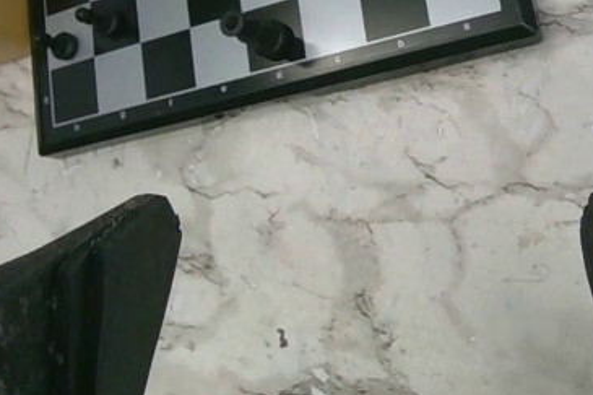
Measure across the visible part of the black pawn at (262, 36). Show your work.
Real size ≈ 4.2 cm
Edge pixels: (220, 22), (303, 50)
Size in the image = √((303 - 220)² + (50 - 22)²) = 88 px
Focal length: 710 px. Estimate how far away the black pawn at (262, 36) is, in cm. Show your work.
Depth = focal length · real size / size in the image = 710 · 4.2 / 88 = 33.9 cm
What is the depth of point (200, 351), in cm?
36.1
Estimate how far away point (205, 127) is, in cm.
37.4
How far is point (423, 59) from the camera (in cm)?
32.1
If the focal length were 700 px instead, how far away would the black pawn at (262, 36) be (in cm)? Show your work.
Depth = focal length · real size / size in the image = 700 · 4.2 / 88 = 33.4 cm
